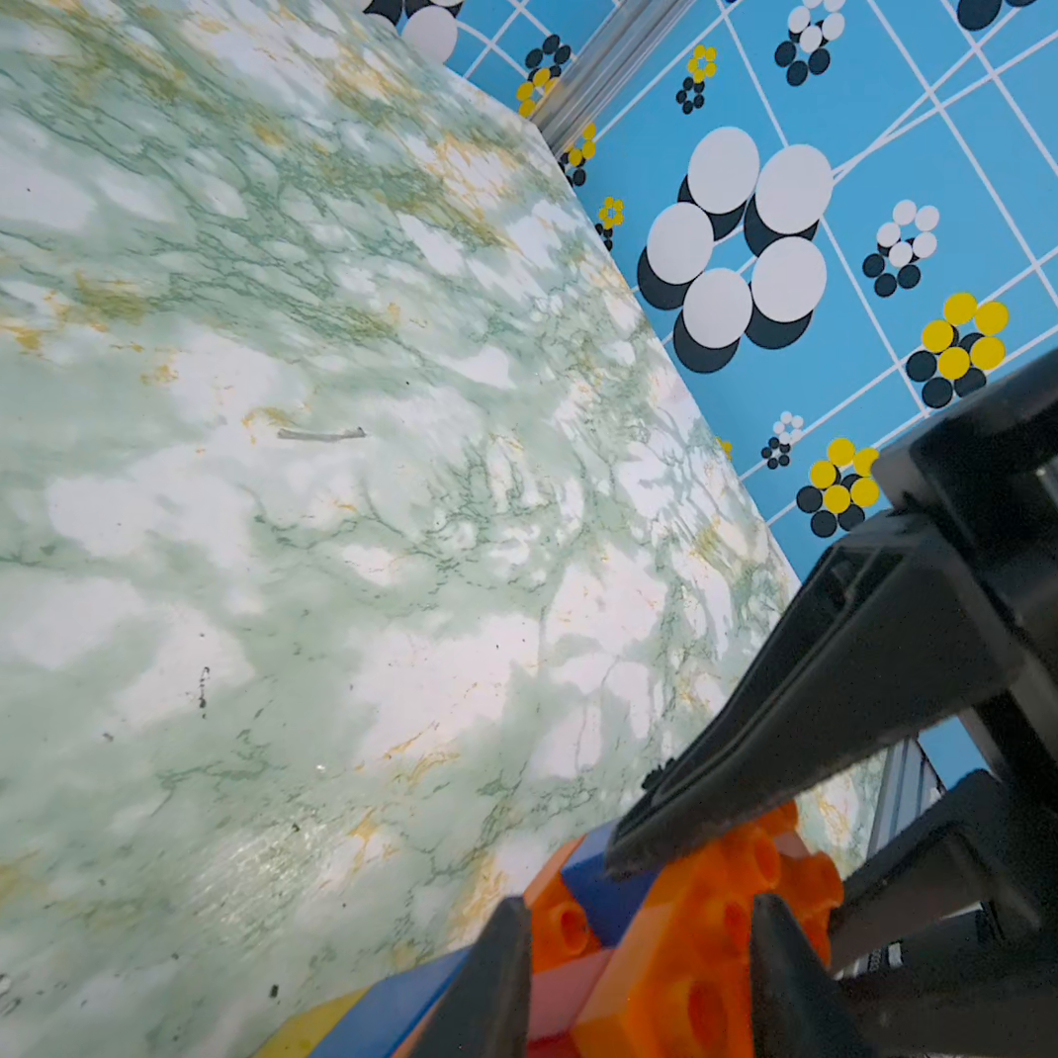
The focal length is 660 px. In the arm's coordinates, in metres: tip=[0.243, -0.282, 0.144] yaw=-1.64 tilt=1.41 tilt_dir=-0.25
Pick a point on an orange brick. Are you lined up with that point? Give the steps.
Orange brick: pixel (695, 1018)
Where the gripper would land if lowered vertically: (360, 1041)
Offset right in the image ≈ 0.009 m
Offset up in the image ≈ -0.008 m (measured in the arm's xy plane; from this camera angle, the point appears above the landing spot)
Image right, in the arm's axes = (cos(yaw), sin(yaw)) = (cos(-1.64), sin(-1.64)) = (-0.069, -0.998)
Image up, in the arm's axes = (-sin(yaw), cos(yaw)) = (0.998, -0.069)
Move = offset right × image right + offset up × image up = 0.009 × (-0.069, -0.998) + (-0.008) × (0.998, -0.069) = (-0.009, -0.008) m
Target = tip + move = (0.243, -0.282) + (-0.009, -0.008) = (0.234, -0.290) m
Distance to move = √((-0.009)² + (-0.008)²) = 0.012 m
Lined up (within 0.02 m)? 0.012 < 0.02, so yes
